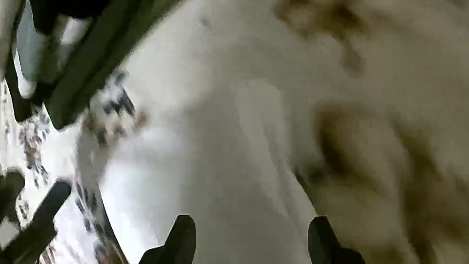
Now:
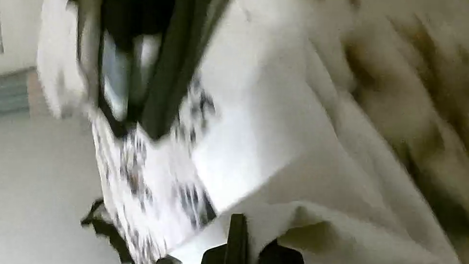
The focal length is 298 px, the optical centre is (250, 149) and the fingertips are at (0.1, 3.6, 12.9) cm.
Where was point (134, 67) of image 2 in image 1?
[52, 43]
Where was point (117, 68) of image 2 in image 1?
[31, 42]
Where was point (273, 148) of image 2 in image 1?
[198, 197]
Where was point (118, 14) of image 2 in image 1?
out of view
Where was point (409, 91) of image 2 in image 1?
[381, 192]
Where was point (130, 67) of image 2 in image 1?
[47, 43]
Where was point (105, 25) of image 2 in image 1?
out of view
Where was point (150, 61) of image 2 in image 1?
[73, 41]
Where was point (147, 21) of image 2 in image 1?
out of view
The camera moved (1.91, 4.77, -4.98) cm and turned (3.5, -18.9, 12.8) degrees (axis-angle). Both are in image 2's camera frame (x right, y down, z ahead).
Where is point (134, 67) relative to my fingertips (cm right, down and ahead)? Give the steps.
In image 1: (52, 43)
Lens distortion: noticeable, but triangulation still works here
With the camera's turn undone = (52, 43) rotated by (-3.5, 18.9, -12.8) degrees = (160, 106)
Shift in y = 106 − 67 = 39 px
Pixels from centre = 106 − 149 = -43 px
Depth = (focal length × move down − pixels from centre × move ahead) / shift = (298 × 4.77 − (-43) × (-4.98)) / 39 = (1421.46 − 214.14) / 39 = 1207.32 / 39 = 31.0 cm
Right of the camera ≈ -13.1 cm
Down from the camera ≈ -9.2 cm
From the fingertips = (right, down, depth) − fingertips = (-13.1, -9.2, 31.0) − (0.1, 3.6, 12.9) = (-13.2, -12.8, 18.1) cm
Between the fingers? no
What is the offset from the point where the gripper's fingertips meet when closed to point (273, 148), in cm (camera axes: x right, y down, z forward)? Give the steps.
In image 1: (198, 197)
Lens distortion: small
With the camera's turn undone = (198, 197) rotated by (-3.5, 18.9, -12.8) degrees = (311, 216)
Shift in y = 216 − 148 = 68 px
Pixels from centre = 216 − 149 = 67 px
Depth = (focal length × move down − pixels from centre × move ahead) / shift = (298 × 4.77 − 67 × (-4.98)) / 68 = (1421.46 − (-333.66)) / 68 = 1755.12 / 68 = 25.8 cm
Right of the camera = (x − centre x) × depth / focal length = (273 − 250) × 25.8 / 298 = 2.0 cm
Down from the camera = (y − centre y) × depth / focal length = (148 − 149) × 25.8 / 298 = -0.1 cm
From the fingertips = (right, down, depth) − fingertips = (2.0, -0.1, 25.8) − (0.1, 3.6, 12.9) = (1.9, -3.7, 12.9) cm
Between the fingers? no
